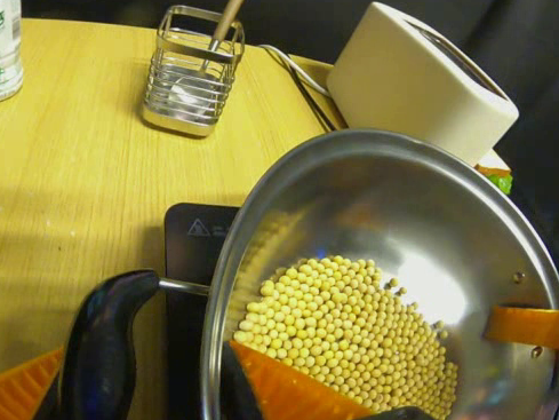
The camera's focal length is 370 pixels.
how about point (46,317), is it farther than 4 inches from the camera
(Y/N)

Y

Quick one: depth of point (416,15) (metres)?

0.681 metres

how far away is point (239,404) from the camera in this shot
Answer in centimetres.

10.1 centimetres

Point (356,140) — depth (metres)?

0.209 metres

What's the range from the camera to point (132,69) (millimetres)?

374 millimetres

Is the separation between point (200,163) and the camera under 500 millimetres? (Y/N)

Y

